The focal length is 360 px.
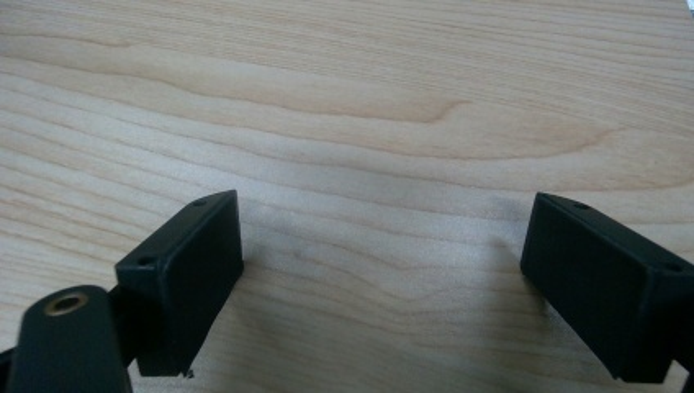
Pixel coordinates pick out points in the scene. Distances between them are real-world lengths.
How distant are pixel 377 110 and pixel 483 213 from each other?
6.0 cm

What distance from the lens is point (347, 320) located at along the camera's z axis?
12.5cm

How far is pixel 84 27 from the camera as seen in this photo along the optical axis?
17.0cm

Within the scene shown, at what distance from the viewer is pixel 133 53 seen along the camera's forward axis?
0.163 m

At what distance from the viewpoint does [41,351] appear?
52 millimetres

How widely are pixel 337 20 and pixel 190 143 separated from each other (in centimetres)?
8.8

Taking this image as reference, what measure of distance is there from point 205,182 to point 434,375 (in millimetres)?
111

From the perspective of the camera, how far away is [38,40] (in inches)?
6.59

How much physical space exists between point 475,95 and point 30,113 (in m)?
0.193

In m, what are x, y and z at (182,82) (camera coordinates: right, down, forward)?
(-0.072, -0.051, 0.157)

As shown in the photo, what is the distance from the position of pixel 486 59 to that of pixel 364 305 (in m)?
0.118

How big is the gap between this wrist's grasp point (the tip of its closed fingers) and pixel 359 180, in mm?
31

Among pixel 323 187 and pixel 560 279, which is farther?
pixel 323 187

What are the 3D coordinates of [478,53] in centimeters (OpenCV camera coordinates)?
(6.0, -6.4, 15.8)

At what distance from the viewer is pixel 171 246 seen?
2.75 inches

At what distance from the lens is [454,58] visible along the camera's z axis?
6.20 inches

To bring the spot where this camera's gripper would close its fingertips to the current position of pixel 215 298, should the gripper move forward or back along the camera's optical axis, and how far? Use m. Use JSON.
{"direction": "back", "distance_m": 0.027}

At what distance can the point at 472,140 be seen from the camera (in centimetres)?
14.4

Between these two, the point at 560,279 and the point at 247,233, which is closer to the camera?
the point at 560,279

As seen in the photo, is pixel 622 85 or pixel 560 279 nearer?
pixel 560 279

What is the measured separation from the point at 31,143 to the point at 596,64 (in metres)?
0.246

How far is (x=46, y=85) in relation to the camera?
0.158m

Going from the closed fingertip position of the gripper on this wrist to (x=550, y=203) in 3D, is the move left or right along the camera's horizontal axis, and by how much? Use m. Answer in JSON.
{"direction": "right", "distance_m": 0.043}

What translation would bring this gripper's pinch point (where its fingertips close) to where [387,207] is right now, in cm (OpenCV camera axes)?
(0.7, -0.5, 2.4)

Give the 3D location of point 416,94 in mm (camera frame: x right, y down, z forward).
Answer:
(30, -44, 151)
